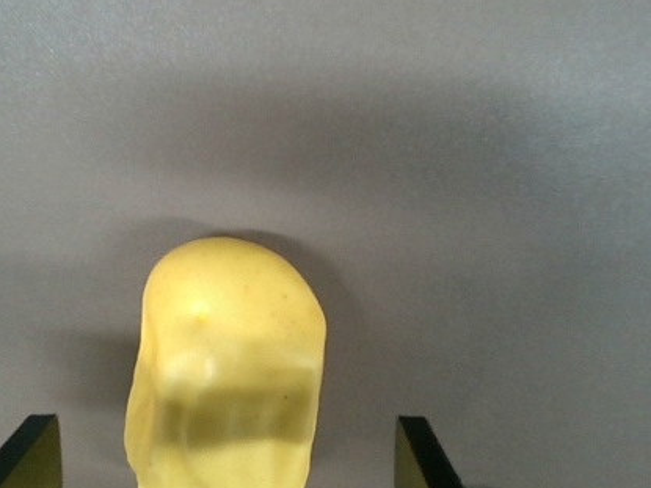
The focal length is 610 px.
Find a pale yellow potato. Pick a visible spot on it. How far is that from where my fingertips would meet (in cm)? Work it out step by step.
Where the fingertips would meet: at (228, 459), depth ≈ 16.4 cm
Pale yellow potato: at (221, 411), depth ≈ 14.8 cm
Ahead = object depth - fingertip depth = 14.8 - 16.4 = -1.6 cm
Right of the fingertips ≈ -0.1 cm
Down from the fingertips ≈ -1.8 cm
Straight-line distance = sqrt(ahead^2 + right^2 + down^2) = sqrt((-1.6)^2 + (-0.1)^2 + (-1.8)^2) = 2.4 cm
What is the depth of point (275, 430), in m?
0.153
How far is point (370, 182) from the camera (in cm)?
18.0
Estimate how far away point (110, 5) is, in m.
0.166
